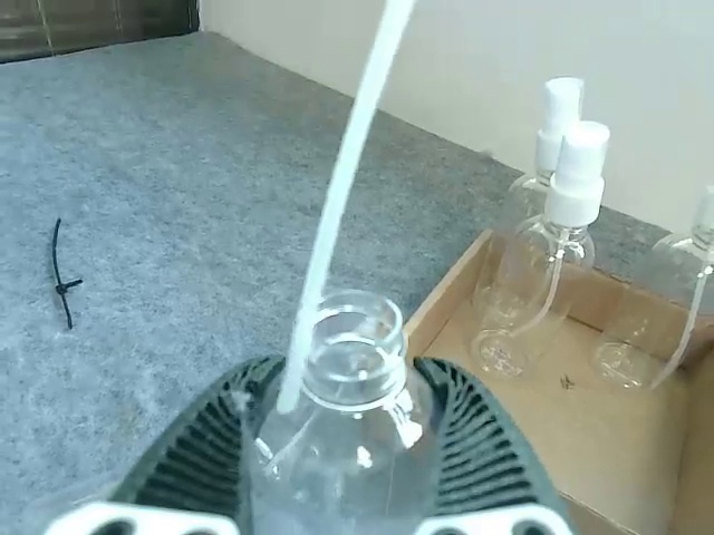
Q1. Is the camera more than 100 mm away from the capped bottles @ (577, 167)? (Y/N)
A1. Y

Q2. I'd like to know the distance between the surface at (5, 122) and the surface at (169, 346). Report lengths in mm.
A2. Roughly 325 mm

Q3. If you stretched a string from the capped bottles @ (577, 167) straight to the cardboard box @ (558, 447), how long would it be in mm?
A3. Roughly 141 mm

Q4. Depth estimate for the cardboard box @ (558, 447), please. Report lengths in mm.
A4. Roughly 254 mm

